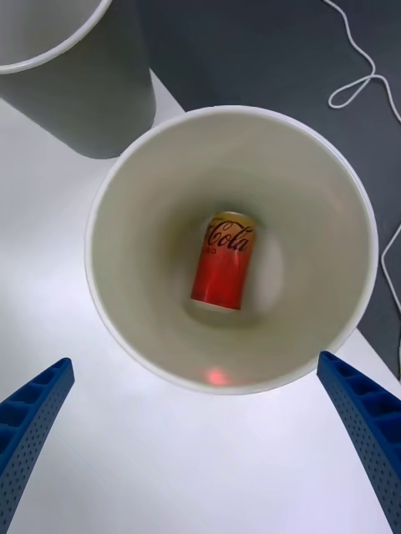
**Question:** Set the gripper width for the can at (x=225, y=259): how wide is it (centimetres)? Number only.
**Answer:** 6.0

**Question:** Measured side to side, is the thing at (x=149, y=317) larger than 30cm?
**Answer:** nope

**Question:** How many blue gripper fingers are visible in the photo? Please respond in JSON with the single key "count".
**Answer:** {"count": 2}

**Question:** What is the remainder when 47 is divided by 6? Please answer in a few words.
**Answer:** The remainder is five.

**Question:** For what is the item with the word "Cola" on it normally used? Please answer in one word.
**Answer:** Drinking

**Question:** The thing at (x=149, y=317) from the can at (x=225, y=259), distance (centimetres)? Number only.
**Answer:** 12.7

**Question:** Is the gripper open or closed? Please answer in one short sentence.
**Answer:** The gripper is open.

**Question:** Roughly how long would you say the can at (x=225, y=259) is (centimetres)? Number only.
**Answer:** 11.8

